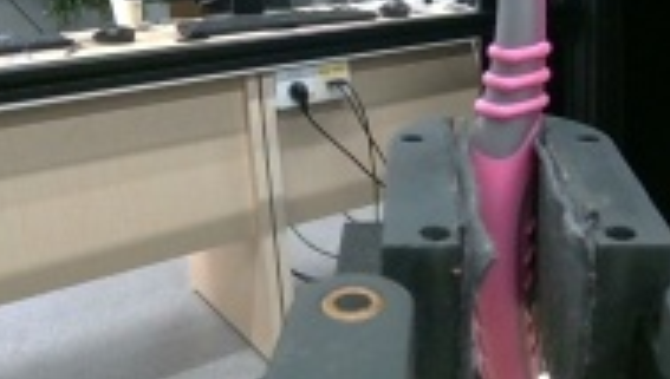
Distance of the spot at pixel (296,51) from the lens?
The camera is 1138 millimeters from the spot at pixel (296,51).
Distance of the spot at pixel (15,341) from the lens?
The camera is 2164 millimeters from the spot at pixel (15,341).
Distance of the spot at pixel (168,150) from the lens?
The camera is 1637 millimeters from the spot at pixel (168,150).
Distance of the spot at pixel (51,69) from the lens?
The camera is 982 millimeters from the spot at pixel (51,69).
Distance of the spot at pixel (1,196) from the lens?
The camera is 1536 millimeters from the spot at pixel (1,196).
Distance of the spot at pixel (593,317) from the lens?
The camera is 77 millimeters from the spot at pixel (593,317).
